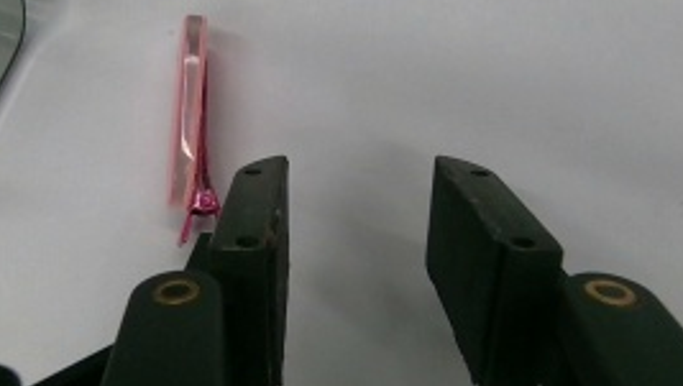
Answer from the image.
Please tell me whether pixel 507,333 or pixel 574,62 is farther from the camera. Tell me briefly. Pixel 574,62 is deeper.
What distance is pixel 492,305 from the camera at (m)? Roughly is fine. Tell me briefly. Close to 0.08 metres.
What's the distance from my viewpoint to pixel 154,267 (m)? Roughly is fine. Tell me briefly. Pixel 154,267 sits about 0.12 metres away.
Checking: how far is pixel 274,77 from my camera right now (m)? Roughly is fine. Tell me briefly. That's 0.14 metres.
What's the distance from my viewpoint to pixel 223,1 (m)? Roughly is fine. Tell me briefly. It's 0.14 metres away.
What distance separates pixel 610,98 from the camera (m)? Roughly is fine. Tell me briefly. Roughly 0.14 metres.
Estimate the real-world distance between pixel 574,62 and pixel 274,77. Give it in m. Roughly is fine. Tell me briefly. About 0.07 metres apart.
